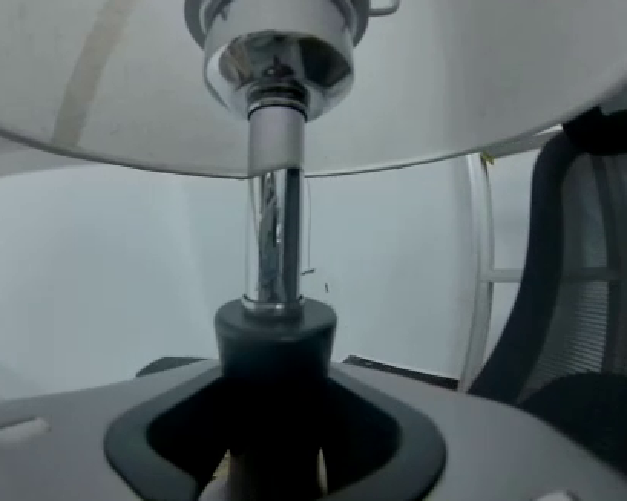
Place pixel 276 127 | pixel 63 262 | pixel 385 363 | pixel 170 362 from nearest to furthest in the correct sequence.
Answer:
pixel 276 127
pixel 170 362
pixel 63 262
pixel 385 363

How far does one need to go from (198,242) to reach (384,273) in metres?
0.83

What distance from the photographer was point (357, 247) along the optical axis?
110.1 centimetres

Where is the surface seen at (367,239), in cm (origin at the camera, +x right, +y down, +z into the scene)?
(24.8, -4.9, 106.6)

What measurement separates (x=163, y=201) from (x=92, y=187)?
28.1 cm

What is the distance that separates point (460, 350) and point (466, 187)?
26.31 inches

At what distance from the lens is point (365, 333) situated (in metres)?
1.20

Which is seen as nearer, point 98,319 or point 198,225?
point 98,319

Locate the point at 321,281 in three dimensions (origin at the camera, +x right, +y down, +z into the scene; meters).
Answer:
(0.042, 0.162, 1.222)

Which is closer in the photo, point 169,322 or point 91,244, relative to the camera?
point 91,244

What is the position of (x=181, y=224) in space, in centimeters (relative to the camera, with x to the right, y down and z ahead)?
(-53.9, -10.8, 84.8)

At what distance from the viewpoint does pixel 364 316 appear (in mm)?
1178

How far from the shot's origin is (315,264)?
1255 mm

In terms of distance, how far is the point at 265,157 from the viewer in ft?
0.24

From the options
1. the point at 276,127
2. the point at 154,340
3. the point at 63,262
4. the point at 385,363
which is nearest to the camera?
the point at 276,127

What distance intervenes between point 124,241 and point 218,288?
0.43 meters

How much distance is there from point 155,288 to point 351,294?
913mm

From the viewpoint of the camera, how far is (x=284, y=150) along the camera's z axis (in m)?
0.07

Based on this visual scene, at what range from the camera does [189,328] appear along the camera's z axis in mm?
839

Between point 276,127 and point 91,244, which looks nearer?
point 276,127

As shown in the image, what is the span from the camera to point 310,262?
1275 mm

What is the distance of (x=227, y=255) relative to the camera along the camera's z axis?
98.1cm

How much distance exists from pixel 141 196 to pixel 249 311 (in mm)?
949
